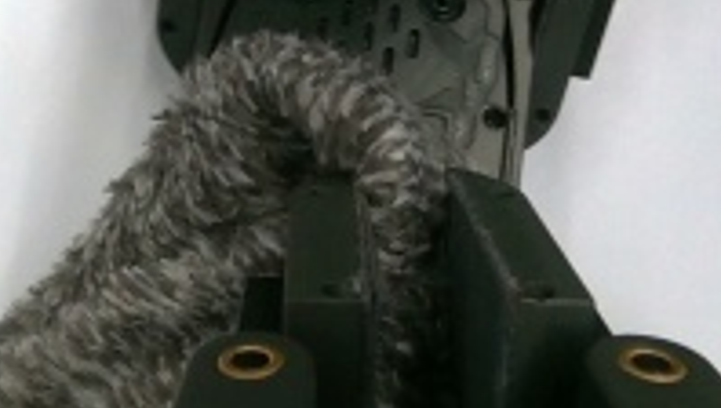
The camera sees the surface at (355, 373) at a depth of 75 mm.
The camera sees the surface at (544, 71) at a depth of 158 mm.
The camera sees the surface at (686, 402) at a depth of 66 mm.
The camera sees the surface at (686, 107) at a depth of 199 mm.
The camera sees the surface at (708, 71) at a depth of 202 mm.
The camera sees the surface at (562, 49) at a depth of 155 mm.
